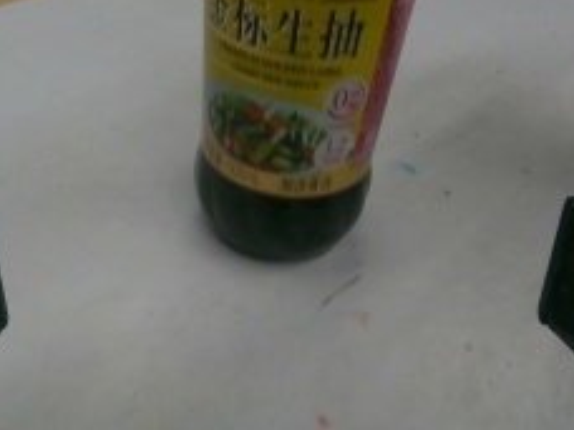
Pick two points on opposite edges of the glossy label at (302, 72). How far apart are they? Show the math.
True size ≈ 5.7 cm
Edge pixels: (206, 71), (395, 74)
Size in the image = √((395 - 206)² + (74 - 71)²) = 189 px
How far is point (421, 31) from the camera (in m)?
0.367
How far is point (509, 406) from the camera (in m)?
0.168
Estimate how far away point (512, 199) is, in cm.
24.2
